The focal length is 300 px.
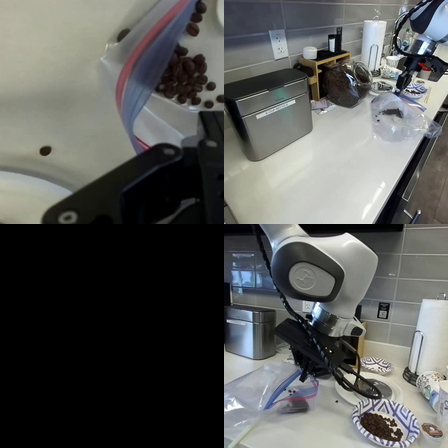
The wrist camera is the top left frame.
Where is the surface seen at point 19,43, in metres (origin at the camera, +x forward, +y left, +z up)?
(0.189, 0.054, 0.041)

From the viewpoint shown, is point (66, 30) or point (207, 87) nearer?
point (66, 30)

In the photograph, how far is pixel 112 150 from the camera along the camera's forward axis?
0.252 m

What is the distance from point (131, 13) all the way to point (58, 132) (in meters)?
0.100

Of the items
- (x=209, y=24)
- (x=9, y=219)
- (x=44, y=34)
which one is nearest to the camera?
(x=44, y=34)

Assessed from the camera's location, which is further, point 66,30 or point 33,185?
point 33,185

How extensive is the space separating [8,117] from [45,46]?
55 mm

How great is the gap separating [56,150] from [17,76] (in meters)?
0.066

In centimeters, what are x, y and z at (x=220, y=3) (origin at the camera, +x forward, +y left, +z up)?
(20.1, -7.6, 7.7)

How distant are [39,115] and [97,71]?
5.0 centimetres

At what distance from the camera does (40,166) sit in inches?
9.47

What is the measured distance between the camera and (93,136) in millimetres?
239

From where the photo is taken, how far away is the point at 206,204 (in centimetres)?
8.1

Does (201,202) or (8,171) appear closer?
(201,202)

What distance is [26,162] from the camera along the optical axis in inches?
9.26

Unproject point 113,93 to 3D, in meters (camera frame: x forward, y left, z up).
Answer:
(0.223, -0.001, 0.014)

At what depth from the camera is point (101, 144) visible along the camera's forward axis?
0.245 metres

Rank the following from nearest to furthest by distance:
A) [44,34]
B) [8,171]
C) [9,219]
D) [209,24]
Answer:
[44,34], [209,24], [8,171], [9,219]

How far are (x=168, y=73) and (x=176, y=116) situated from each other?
0.044 m

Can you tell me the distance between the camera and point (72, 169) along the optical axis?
25.1 cm

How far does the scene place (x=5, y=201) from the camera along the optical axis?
0.240m

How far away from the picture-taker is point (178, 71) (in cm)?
22.2

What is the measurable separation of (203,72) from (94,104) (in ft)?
0.292
